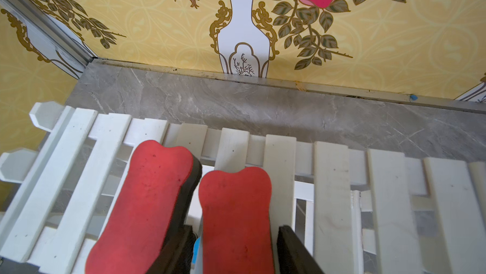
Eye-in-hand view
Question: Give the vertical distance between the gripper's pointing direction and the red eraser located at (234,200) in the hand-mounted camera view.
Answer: 1.8 cm up

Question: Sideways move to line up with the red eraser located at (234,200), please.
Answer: 0.1 cm to the right

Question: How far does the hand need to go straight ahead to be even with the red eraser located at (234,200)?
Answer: 0.5 cm

